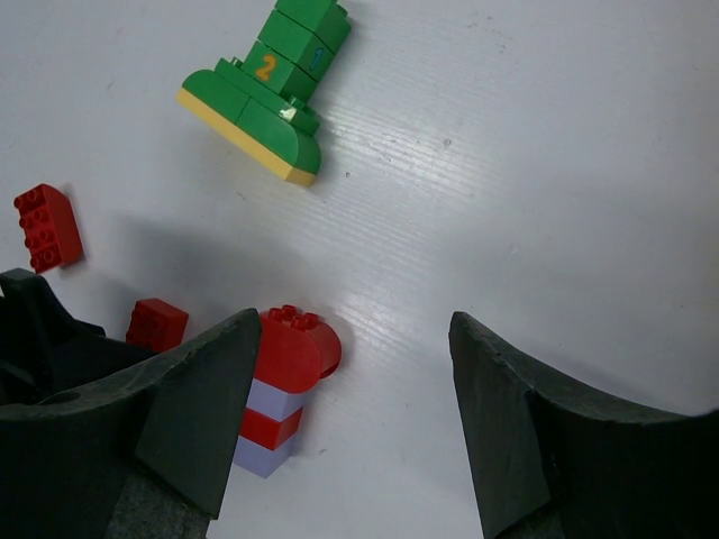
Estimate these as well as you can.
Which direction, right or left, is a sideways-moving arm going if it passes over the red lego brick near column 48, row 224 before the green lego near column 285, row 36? right
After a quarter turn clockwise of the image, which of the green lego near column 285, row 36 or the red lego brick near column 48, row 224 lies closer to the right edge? the green lego
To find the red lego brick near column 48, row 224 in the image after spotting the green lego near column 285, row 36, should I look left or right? left
